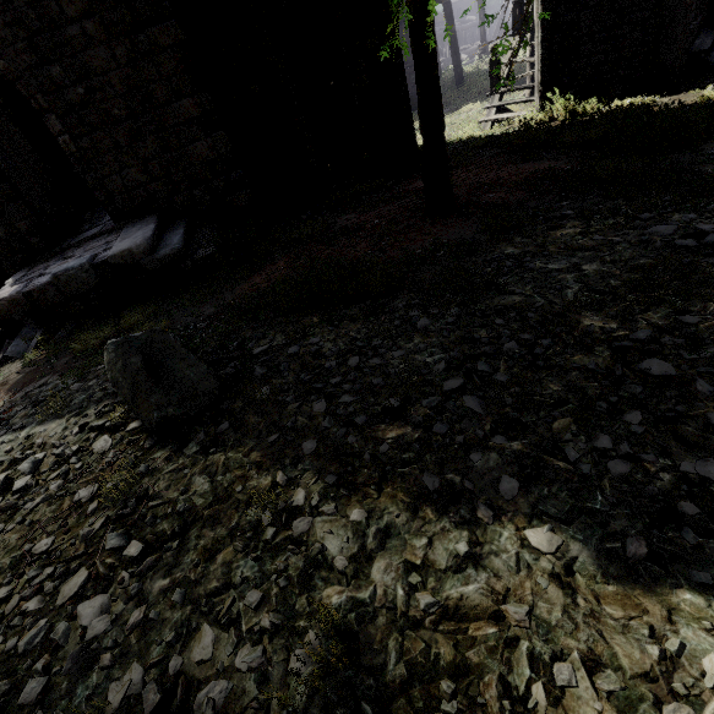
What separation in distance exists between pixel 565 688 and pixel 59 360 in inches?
298

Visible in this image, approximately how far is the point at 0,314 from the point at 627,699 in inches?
399

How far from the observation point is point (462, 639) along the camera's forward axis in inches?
75.6

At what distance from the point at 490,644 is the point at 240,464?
7.01 ft

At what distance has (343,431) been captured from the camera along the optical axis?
322 cm

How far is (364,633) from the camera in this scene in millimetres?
2030

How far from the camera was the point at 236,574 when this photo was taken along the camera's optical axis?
2450 mm

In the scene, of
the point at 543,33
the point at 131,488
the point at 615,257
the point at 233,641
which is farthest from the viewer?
the point at 543,33

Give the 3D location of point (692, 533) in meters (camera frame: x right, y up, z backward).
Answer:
(1.69, -0.89, -2.06)

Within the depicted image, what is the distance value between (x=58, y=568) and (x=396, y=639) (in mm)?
2501

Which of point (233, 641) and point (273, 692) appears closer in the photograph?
point (273, 692)

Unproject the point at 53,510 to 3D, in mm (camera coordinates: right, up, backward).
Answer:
(-2652, -1335, -3346)

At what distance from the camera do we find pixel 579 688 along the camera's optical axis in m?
1.70

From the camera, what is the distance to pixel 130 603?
8.08 ft

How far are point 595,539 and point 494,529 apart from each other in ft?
1.67

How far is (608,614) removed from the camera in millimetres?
1882

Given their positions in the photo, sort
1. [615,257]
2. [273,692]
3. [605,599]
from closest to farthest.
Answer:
[273,692], [605,599], [615,257]

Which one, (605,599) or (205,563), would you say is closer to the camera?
(605,599)

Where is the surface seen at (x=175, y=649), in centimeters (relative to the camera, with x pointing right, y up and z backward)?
(-101, -163, -217)

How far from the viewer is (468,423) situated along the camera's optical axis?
9.80 feet

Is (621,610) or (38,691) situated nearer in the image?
(621,610)

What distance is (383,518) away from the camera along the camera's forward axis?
8.31 ft

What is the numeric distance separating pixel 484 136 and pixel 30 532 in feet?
44.6
